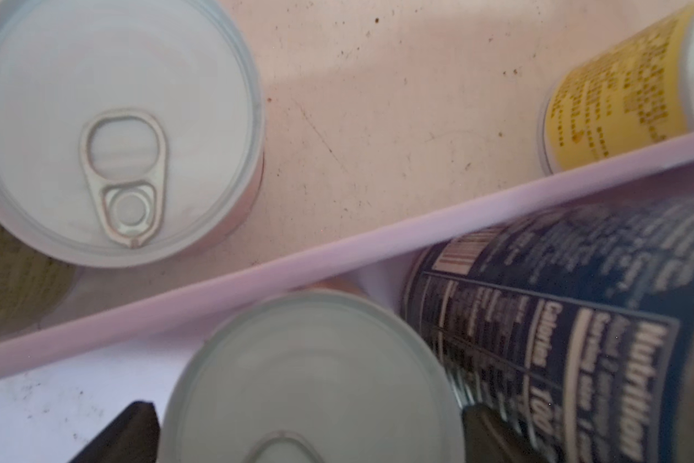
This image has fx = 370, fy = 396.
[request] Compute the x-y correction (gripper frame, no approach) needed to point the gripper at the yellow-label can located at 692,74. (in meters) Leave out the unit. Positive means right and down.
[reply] 0.12, -0.07
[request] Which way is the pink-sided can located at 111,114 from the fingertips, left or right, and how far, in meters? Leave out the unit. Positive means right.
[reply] -0.05
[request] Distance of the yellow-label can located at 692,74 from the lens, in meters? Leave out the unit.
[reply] 0.12
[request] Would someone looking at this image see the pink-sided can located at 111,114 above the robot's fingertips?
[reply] yes
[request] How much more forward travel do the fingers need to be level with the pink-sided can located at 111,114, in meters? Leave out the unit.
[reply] 0.03
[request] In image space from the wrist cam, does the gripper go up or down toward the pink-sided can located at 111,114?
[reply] up
